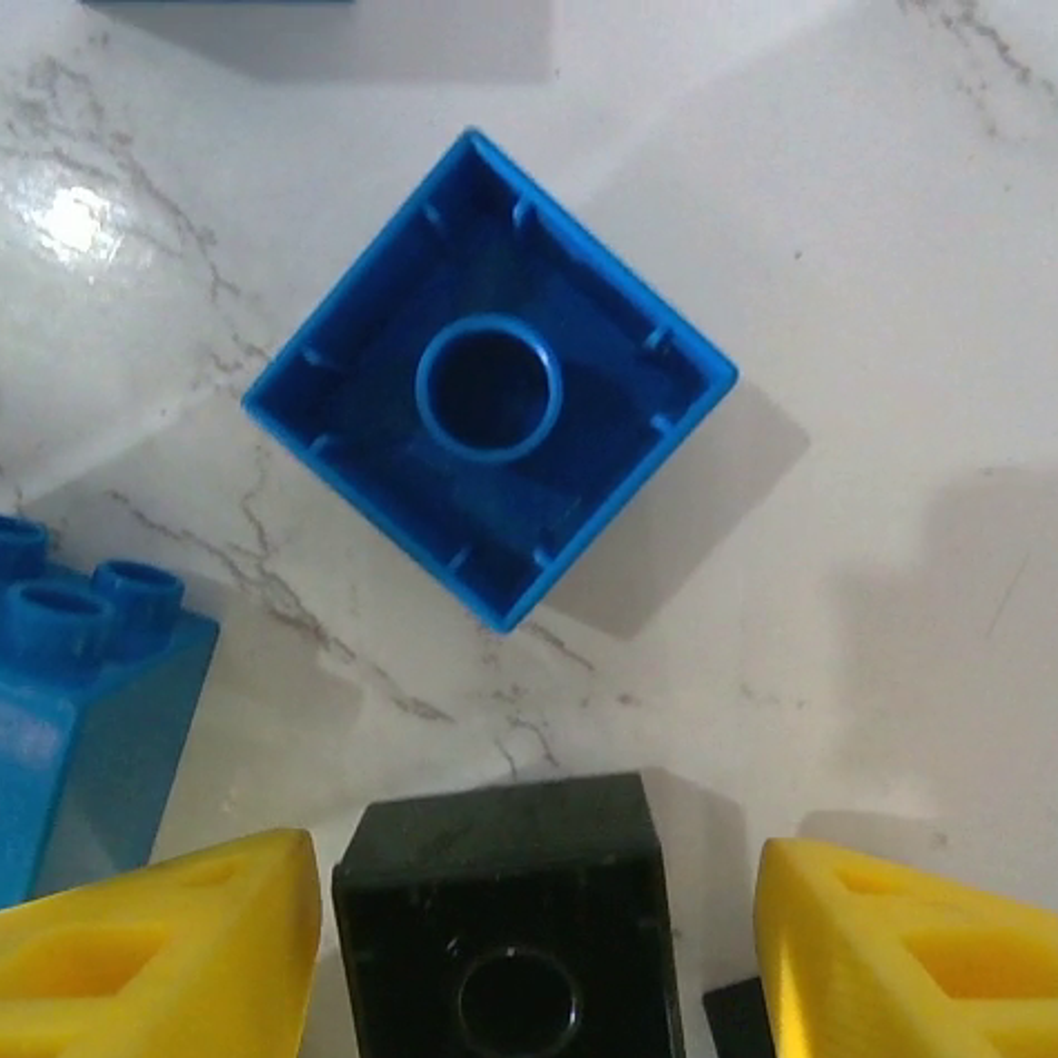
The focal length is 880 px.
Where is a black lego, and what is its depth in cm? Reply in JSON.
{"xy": [504, 936], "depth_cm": 8.5}
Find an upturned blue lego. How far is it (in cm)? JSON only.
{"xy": [491, 381], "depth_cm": 8.9}
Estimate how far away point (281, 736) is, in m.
0.10
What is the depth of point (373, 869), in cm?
8.6
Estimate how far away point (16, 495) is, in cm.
10.2
